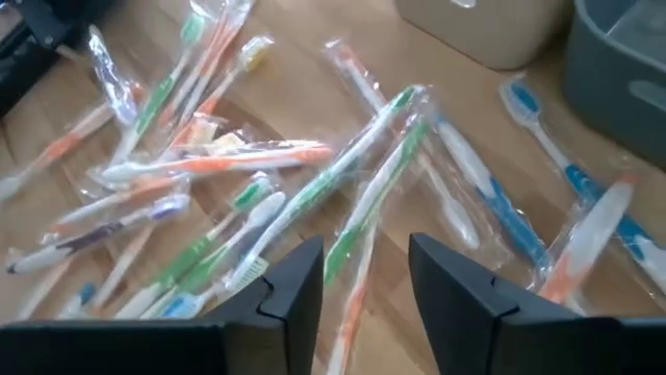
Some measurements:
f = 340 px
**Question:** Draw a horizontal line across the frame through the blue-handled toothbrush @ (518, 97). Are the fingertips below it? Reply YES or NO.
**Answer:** YES

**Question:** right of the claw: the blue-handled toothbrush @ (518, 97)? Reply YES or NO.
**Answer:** YES

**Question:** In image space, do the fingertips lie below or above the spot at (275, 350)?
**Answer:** above

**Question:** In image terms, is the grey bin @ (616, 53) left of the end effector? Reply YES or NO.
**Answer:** NO

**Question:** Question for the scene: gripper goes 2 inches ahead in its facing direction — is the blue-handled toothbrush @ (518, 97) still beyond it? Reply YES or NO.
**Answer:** YES

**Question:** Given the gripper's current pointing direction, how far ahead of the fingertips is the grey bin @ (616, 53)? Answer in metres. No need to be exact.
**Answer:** 0.06 metres

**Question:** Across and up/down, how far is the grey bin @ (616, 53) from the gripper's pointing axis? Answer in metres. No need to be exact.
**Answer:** right 0.11 metres, then up 0.06 metres

